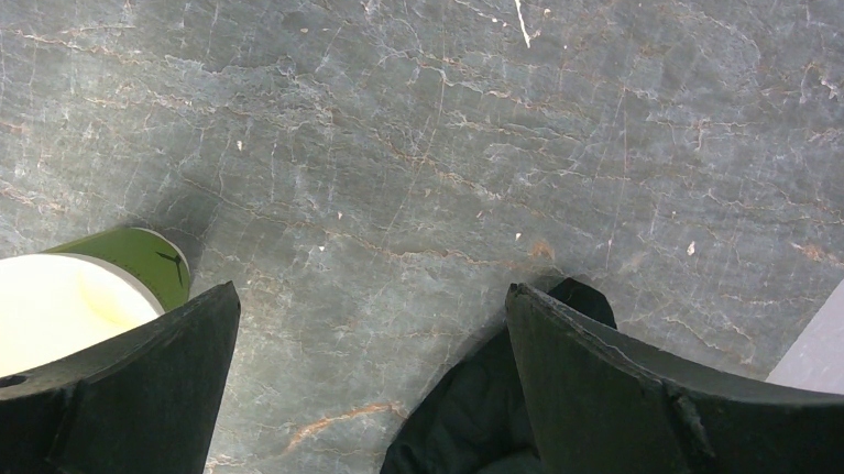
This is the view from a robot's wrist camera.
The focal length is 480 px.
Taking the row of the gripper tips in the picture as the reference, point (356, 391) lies below it.
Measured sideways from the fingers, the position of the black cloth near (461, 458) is 0.058 m right.
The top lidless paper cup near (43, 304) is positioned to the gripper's left.
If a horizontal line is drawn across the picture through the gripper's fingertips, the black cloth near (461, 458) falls below it.
